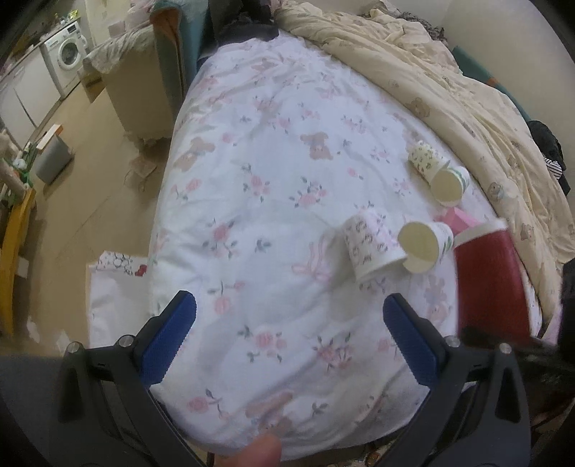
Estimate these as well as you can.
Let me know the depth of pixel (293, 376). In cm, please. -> 19.7 cm
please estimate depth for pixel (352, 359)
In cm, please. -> 21.9 cm
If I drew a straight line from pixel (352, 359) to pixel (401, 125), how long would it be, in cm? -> 49.4 cm
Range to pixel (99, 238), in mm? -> 663 mm
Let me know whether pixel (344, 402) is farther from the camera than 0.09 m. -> yes
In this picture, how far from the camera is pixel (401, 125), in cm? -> 43.4 cm
